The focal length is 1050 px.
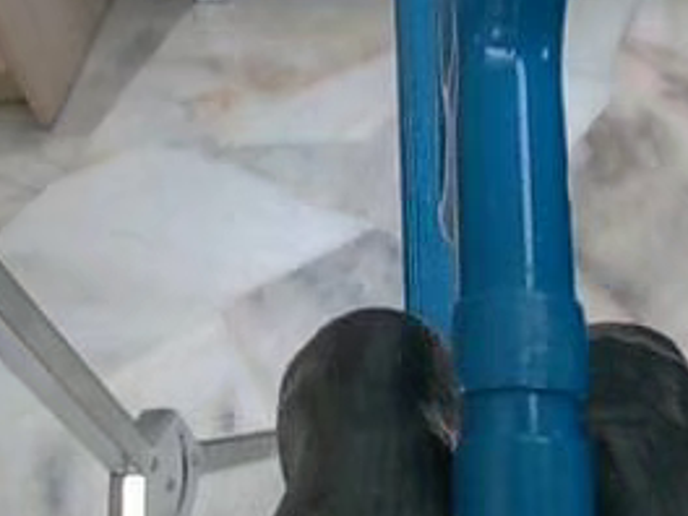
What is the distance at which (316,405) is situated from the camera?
0.265ft

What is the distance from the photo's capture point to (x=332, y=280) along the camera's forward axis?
1066 mm

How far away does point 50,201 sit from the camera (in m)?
1.215

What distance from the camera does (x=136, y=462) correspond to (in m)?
0.544

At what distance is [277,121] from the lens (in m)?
1.250

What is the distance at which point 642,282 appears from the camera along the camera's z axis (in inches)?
39.56

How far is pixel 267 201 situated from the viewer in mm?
1160

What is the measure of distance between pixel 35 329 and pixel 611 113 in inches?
33.70

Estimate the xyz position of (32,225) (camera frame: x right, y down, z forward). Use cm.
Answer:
(-34.8, -3.4, 119.2)

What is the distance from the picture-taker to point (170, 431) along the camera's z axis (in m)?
0.579

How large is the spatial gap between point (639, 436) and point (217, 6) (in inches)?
55.50

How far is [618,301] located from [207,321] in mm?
407

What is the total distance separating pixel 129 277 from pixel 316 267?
20.0 centimetres

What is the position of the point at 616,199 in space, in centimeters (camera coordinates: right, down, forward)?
(28.5, -6.0, 108.3)

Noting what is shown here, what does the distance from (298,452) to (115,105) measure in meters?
1.287

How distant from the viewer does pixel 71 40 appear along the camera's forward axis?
52.64 inches

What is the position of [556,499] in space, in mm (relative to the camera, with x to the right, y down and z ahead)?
(14, 16, 67)
